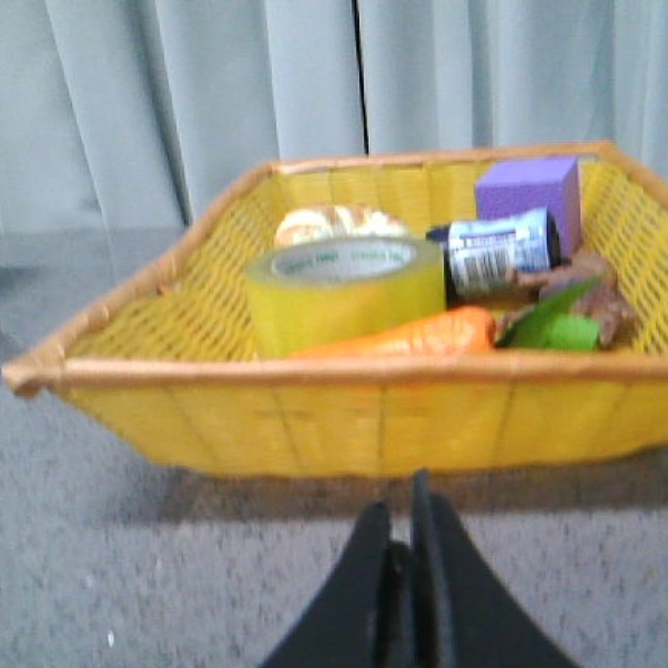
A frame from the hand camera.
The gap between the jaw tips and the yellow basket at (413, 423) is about 163 millimetres.
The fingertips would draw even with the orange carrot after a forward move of 229 millimetres.
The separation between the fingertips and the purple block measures 414 millimetres.
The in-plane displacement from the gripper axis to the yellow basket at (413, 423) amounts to 4 millimetres right and 52 millimetres down.
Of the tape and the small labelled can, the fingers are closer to the tape.
